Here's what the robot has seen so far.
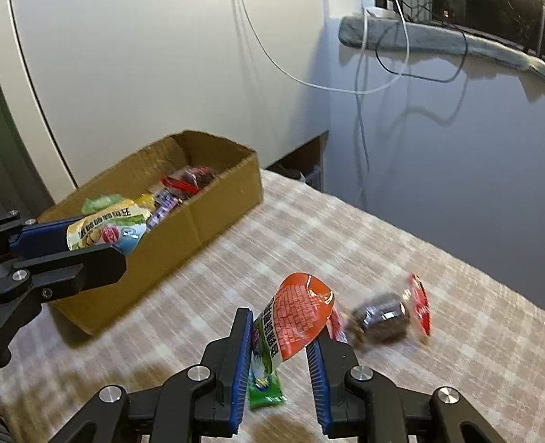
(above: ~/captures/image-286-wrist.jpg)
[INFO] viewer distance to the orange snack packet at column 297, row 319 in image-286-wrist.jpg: 9.9 cm
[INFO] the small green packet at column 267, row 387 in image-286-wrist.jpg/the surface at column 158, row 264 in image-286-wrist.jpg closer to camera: The small green packet at column 267, row 387 in image-286-wrist.jpg
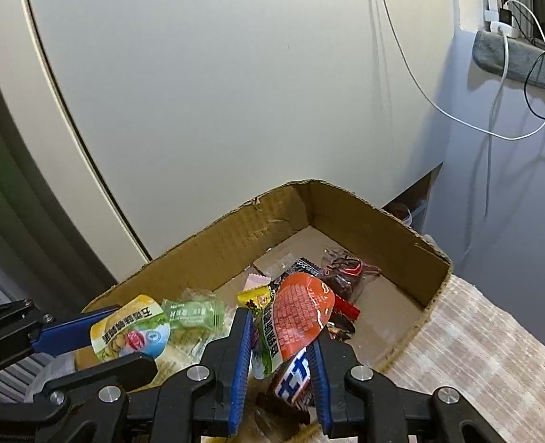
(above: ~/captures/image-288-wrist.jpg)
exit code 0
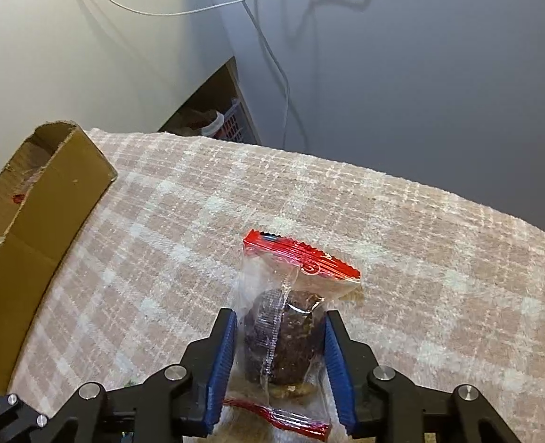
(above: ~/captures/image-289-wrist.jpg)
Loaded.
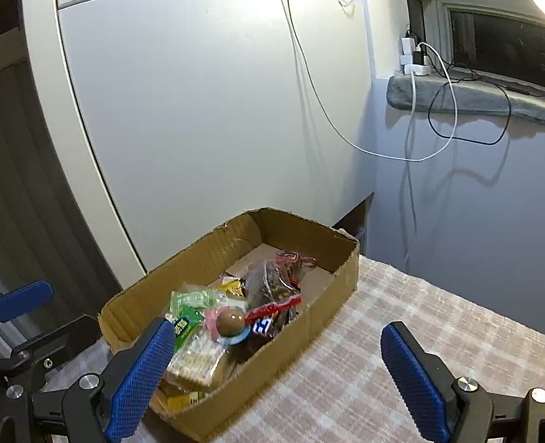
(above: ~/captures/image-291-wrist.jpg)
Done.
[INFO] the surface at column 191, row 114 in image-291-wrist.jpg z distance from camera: 35.0 cm
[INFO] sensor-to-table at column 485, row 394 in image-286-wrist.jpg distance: 14.7 cm
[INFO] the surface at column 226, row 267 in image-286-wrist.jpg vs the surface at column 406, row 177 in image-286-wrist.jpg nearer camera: The surface at column 226, row 267 in image-286-wrist.jpg
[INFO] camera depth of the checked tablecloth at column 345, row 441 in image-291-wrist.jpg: 18.2 cm
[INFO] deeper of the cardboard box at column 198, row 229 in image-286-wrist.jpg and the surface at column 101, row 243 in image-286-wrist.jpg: The cardboard box at column 198, row 229 in image-286-wrist.jpg
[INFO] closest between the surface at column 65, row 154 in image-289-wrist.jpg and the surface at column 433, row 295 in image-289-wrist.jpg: The surface at column 433, row 295 in image-289-wrist.jpg
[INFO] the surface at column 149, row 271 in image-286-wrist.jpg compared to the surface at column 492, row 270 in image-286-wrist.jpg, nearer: The surface at column 149, row 271 in image-286-wrist.jpg
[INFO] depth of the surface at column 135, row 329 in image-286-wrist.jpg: 22.9 cm
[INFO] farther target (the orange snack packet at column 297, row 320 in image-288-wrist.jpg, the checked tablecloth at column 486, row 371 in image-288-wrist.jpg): The checked tablecloth
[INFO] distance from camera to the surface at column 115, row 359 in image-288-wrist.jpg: 10.2 cm
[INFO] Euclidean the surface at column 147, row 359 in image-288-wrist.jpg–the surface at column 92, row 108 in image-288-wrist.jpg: 19.0 cm
